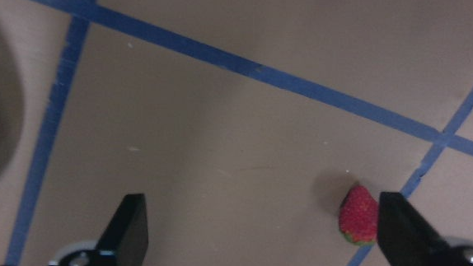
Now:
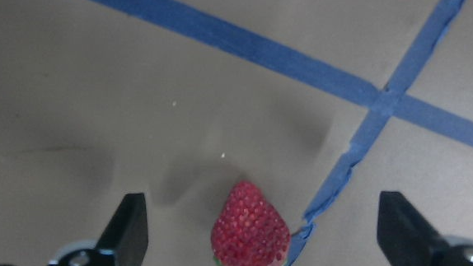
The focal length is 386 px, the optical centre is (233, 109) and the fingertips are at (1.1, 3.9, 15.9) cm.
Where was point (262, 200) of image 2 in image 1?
[370, 196]
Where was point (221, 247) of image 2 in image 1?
[349, 222]
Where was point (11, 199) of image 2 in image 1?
[226, 196]
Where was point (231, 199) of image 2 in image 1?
[352, 196]
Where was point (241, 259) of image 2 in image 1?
[362, 229]
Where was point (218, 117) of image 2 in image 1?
[348, 149]
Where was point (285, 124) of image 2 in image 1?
[384, 152]
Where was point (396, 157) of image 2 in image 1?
[448, 171]
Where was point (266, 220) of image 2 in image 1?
[375, 208]
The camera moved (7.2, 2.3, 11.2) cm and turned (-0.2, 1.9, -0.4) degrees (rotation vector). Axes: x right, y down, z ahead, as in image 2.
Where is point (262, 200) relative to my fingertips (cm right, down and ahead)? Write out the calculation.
Match in image 1: (370, 196)
Lens distortion: small
With the camera's turn undone = (370, 196) rotated by (0.2, -1.9, 0.4) degrees = (355, 195)
Parallax in x = 355 − 262 = 93 px
Pixels from centre = 355 − 233 = 122 px
Depth = (focal length × move right − pixels from centre × move ahead) / parallax = (386 × 7.2 − 122 × 11.2) / 93 = (2779.2 − 1366.4) / 93 = 1412.8 / 93 = 15.2 cm
Right of the camera = (x − centre x) × depth / focal length = (262 − 233) × 15.2 / 386 = 1.1 cm
Down from the camera = (y − centre y) × depth / focal length = (200 − 109) × 15.2 / 386 = 3.6 cm
From the fingertips = (right, down, depth) − fingertips = (1.1, 3.6, 15.2) − (1.1, 3.9, 15.9) = (0.0, -0.3, -0.7) cm
Is that point where the fingertips would close? yes
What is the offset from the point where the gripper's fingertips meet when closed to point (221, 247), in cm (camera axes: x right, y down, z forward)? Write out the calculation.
Match in image 1: (349, 222)
Lens distortion: small
With the camera's turn undone = (349, 222) rotated by (0.2, -1.9, 0.4) degrees = (334, 220)
Parallax in x = 334 − 221 = 113 px
Pixels from centre = 334 − 233 = 101 px
Depth = (focal length × move right − pixels from centre × move ahead) / parallax = (386 × 7.2 − 101 × 11.2) / 113 = (2779.2 − 1131.2) / 113 = 1648 / 113 = 14.6 cm
Right of the camera = (x − centre x) × depth / focal length = (221 − 233) × 14.6 / 386 = -0.5 cm
Down from the camera = (y − centre y) × depth / focal length = (247 − 109) × 14.6 / 386 = 5.2 cm
From the fingertips = (right, down, depth) − fingertips = (-0.5, 5.2, 14.6) − (1.1, 3.9, 15.9) = (-1.6, 1.3, -1.3) cm
Is that point where the fingertips would close? maybe
